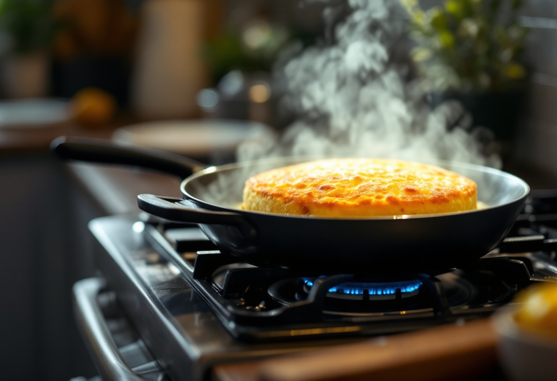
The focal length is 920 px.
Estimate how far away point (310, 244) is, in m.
0.69
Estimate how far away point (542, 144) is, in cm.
116.4
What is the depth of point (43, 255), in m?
1.48
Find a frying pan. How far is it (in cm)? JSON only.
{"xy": [309, 231], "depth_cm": 68.3}
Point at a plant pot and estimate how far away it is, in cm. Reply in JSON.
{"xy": [489, 110], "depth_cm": 114.3}
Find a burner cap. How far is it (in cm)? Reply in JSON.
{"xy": [369, 289], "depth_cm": 72.3}
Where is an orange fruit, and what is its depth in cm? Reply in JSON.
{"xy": [93, 106], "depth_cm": 172.1}
